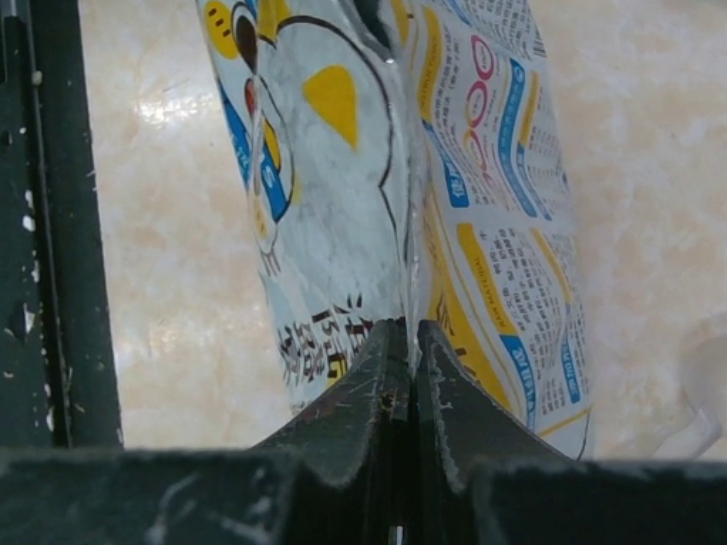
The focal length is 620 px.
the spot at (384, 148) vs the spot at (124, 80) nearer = spot at (384, 148)
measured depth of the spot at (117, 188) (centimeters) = 42
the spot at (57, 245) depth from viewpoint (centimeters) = 43
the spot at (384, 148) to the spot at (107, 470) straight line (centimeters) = 12
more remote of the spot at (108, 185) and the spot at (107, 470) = spot at (108, 185)
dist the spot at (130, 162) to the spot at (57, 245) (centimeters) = 7
